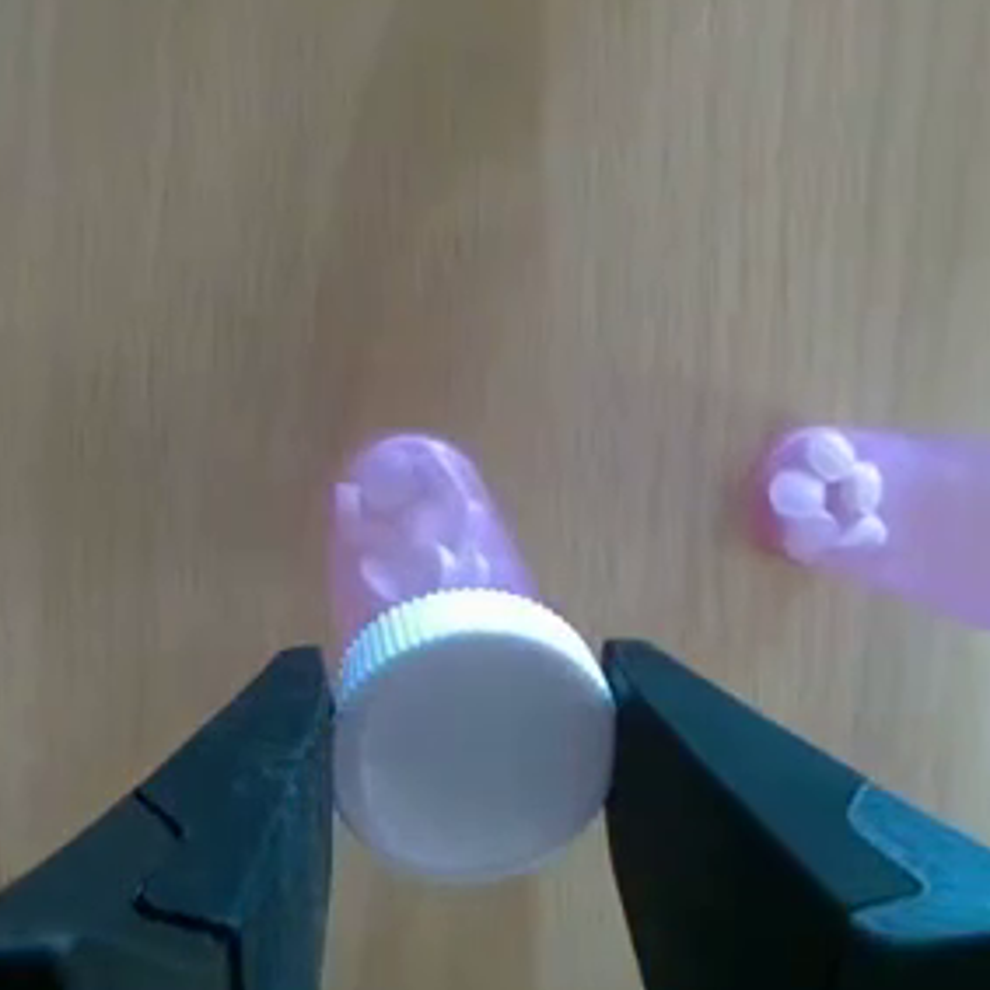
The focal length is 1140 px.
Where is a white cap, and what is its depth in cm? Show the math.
Pixel: (470, 683)
Edge pixels: (475, 589), (475, 879)
Apparent size = 879 - 589 = 290 px
Actual size: about 2.6 cm
Distance = focal length * actual size / apparent size = 1140 * 2.6 / 290 = 10.2 cm
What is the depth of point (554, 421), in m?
0.168
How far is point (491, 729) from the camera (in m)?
0.097
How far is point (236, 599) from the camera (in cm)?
16.0
